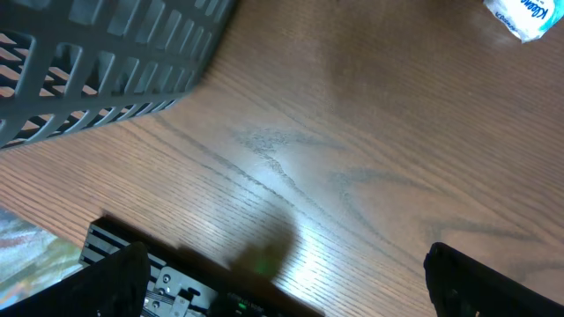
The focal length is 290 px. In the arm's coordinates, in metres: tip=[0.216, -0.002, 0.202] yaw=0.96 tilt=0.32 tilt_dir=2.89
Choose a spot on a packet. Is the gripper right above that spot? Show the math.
Packet: at (530, 17)
Spot straight below the gripper: (306, 160)
Offset right in the image ~ 0.181 m
Offset up in the image ~ 0.129 m
Image right, in the arm's axes = (cos(yaw), sin(yaw)) = (cos(0.96), sin(0.96)) = (0.574, 0.819)
Image up, in the arm's axes = (-sin(yaw), cos(yaw)) = (-0.819, 0.574)
Move = offset right * image right + offset up * image up = 0.181 * (0.574, 0.819) + 0.129 * (-0.819, 0.574) = (-0.002, 0.222) m
New position = tip + move = (0.216, -0.002) + (-0.002, 0.222) = (0.214, 0.220) m
Length of the move = sqrt((-0.002)**2 + 0.222**2) = 0.222 m
Lined up (within 0.02 m)? 0.222 >= 0.02, so no
